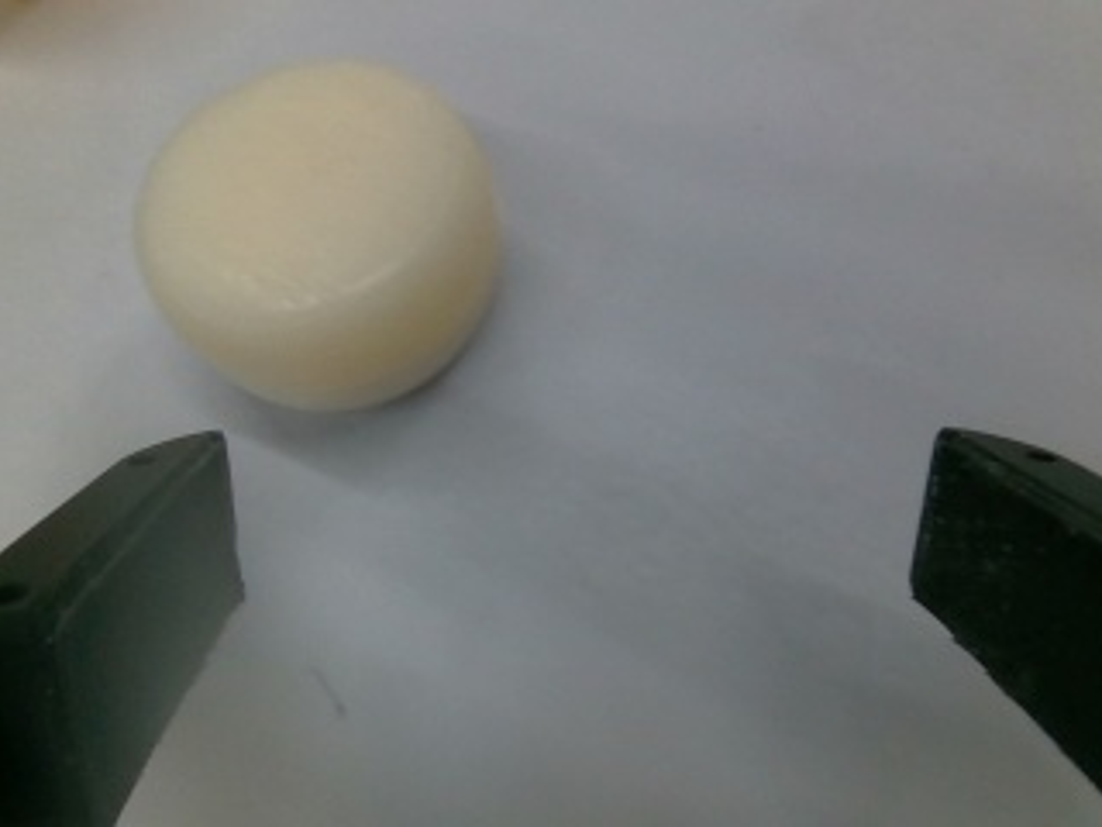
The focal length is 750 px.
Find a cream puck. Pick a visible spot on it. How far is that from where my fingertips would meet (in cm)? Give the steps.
Where the fingertips would meet: pixel (564, 456), depth ≈ 11.2 cm
Cream puck: pixel (315, 232), depth ≈ 12.6 cm
Ahead = object depth − fingertip depth = 12.6 − 11.2 = 1.4 cm
Right of the fingertips ≈ -4.1 cm
Down from the fingertips ≈ -3.7 cm
Distance = √(ahead² + right² + down²) = √(1.4² + (-4.1)² + (-3.7)²) = 5.7 cm
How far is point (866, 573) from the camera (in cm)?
13.3
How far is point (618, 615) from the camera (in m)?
0.135
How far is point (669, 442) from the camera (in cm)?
14.6
